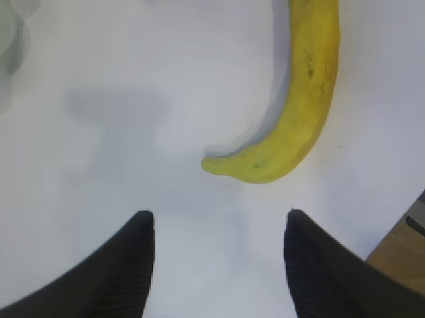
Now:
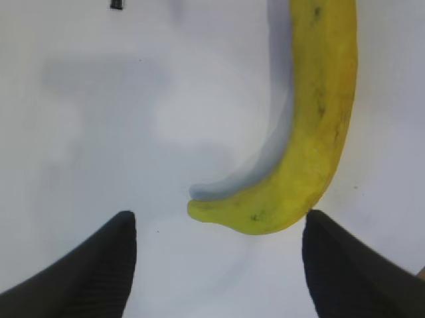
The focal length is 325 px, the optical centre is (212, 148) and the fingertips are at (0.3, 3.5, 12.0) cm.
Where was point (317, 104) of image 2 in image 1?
[307, 66]
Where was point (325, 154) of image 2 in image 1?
[313, 109]
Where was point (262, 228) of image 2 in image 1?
[263, 174]
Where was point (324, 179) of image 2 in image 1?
[313, 129]
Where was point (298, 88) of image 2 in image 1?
[293, 56]
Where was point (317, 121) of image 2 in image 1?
[307, 80]
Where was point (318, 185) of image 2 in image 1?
[308, 134]
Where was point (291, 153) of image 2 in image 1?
[287, 110]
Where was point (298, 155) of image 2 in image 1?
[292, 111]
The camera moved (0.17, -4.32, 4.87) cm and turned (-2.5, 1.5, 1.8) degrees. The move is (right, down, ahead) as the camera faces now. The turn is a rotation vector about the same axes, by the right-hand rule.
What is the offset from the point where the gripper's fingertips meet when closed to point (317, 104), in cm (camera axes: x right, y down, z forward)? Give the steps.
In image 1: (307, 66)
Lens distortion: small
With the camera's turn undone = (307, 66) rotated by (2.5, -1.5, -1.8) degrees = (296, 49)
Shift in y = 49 - 104 = -55 px
Pixels from centre = 49 - 148 = -99 px
Depth = (focal length * move down - pixels from centre * move ahead) / shift = (325 * (-4.32) - (-99) * 4.87) / (-55) = (-1404 - (-482.13)) / (-55) = -921.87 / (-55) = 16.8 cm
Right of the camera = (x - centre x) * depth / focal length = (317 - 212) * 16.8 / 325 = 5.4 cm
Down from the camera = (y - centre y) * depth / focal length = (104 - 148) * 16.8 / 325 = -2.3 cm
From the fingertips = (right, down, depth) - fingertips = (5.4, -2.3, 16.8) - (0.3, 3.5, 12.0) = (5.1, -5.8, 4.8) cm
Between the fingers? no
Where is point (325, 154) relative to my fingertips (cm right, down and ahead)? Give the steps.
In image 1: (313, 109)
Lens distortion: small
With the camera's turn undone = (313, 109) rotated by (2.5, -1.5, -1.8) degrees = (303, 92)
Shift in y = 92 - 154 = -62 px
Pixels from centre = 92 - 148 = -56 px
Depth = (focal length * move down - pixels from centre * move ahead) / shift = (325 * (-4.32) - (-56) * 4.87) / (-62) = (-1404 - (-272.72)) / (-62) = -1131.28 / (-62) = 18.2 cm
Right of the camera = (x - centre x) * depth / focal length = (325 - 212) * 18.2 / 325 = 6.3 cm
Down from the camera = (y - centre y) * depth / focal length = (154 - 148) * 18.2 / 325 = 0.3 cm
From the fingertips = (right, down, depth) - fingertips = (6.3, 0.3, 18.2) - (0.3, 3.5, 12.0) = (6.0, -3.2, 6.2) cm
Between the fingers? no
